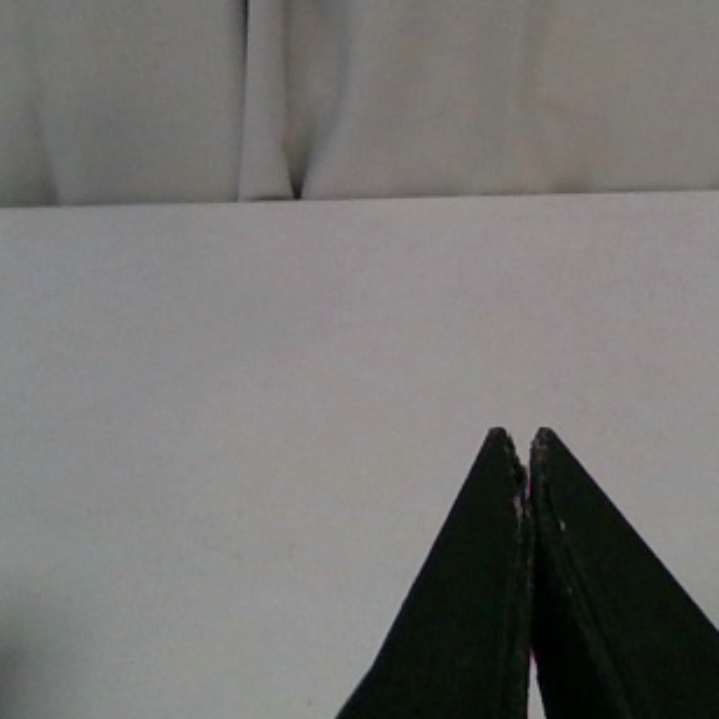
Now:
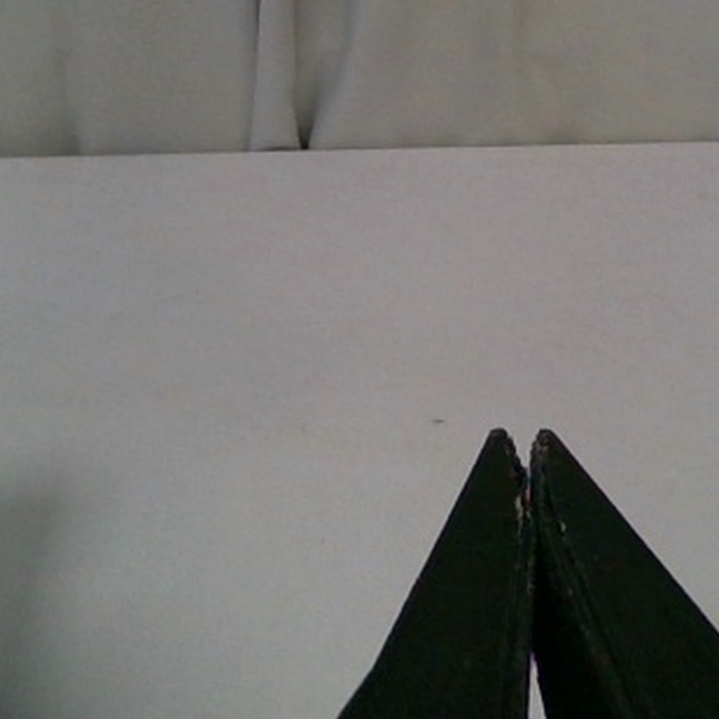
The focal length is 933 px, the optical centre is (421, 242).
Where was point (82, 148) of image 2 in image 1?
[60, 198]
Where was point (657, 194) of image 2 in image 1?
[674, 253]
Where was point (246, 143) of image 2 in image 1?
[234, 192]
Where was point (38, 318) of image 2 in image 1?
[5, 408]
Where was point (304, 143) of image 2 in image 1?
[297, 192]
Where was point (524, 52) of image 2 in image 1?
[532, 99]
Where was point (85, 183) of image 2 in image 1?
[61, 238]
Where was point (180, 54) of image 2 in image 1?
[162, 103]
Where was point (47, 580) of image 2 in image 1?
out of view
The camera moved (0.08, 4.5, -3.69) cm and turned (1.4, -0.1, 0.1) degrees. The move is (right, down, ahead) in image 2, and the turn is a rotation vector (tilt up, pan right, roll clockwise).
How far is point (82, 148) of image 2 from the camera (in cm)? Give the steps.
Match in image 1: (60, 198)
Lens distortion: small
Corrected for the turn = (60, 198) rotated by (-1.4, 0.1, -0.1) degrees = (62, 221)
Parallax in y = 221 - 148 = 73 px
Pixels from centre = 221 - 242 = -21 px
Depth = (focal length * move down - pixels from centre * move ahead) / parallax = (933 * 4.5 - (-21) * (-3.69)) / 73 = (4198.5 - 77.49) / 73 = 4121.01 / 73 = 56.5 cm
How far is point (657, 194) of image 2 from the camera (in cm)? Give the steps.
Match in image 1: (674, 253)
Lens distortion: small
Corrected for the turn = (674, 253) rotated by (-1.4, 0.1, -0.1) degrees = (676, 275)
Parallax in y = 275 - 194 = 81 px
Pixels from centre = 275 - 242 = 33 px
Depth = (focal length * move down - pixels from centre * move ahead) / parallax = (933 * 4.5 - 33 * (-3.69)) / 81 = (4198.5 - (-121.77)) / 81 = 4320.27 / 81 = 53.3 cm
